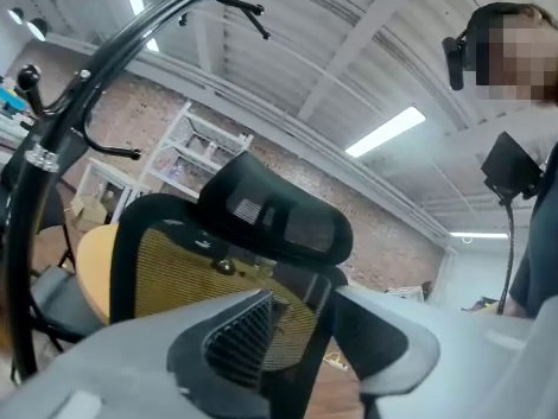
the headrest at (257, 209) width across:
168 mm
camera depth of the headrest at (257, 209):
333 mm
